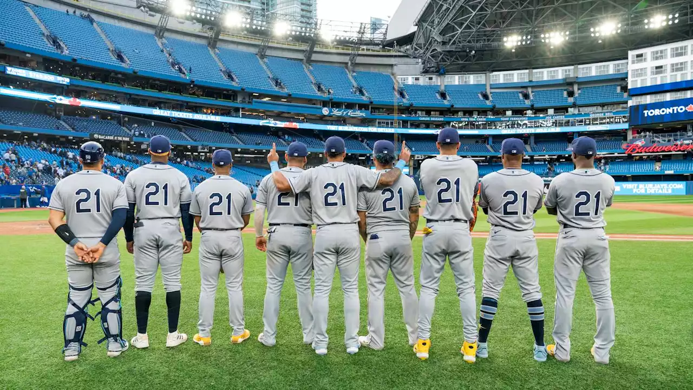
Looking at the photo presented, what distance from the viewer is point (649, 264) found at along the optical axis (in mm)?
8602

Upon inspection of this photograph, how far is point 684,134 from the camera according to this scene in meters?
45.0

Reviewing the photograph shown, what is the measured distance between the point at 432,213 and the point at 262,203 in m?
2.00

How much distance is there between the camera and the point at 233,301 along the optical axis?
4.64 meters

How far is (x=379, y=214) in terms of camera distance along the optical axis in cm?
456

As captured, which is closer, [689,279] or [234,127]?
[689,279]

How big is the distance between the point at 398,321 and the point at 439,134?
2617mm

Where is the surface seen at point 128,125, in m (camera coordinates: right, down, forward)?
(-22.52, -7.17, 40.78)

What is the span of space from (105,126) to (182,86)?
1101 centimetres

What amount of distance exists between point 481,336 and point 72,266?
446cm

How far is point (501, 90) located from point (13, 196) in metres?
55.7

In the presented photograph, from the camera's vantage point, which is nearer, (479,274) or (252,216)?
(479,274)

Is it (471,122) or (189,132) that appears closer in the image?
(189,132)

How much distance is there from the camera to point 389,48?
5675cm

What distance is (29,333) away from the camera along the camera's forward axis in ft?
16.0

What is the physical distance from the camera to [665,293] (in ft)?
21.0

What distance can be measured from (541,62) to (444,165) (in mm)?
58481

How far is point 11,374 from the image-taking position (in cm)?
386

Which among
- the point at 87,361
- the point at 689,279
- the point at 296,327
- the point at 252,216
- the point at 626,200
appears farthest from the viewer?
the point at 626,200

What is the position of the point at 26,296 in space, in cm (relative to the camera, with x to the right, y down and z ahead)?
(-525, 166, 649)

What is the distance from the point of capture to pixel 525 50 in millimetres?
52656

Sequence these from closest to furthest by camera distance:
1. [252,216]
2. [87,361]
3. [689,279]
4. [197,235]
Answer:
[87,361] < [689,279] < [197,235] < [252,216]

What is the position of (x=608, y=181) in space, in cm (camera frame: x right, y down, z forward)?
(284, -14, 428)
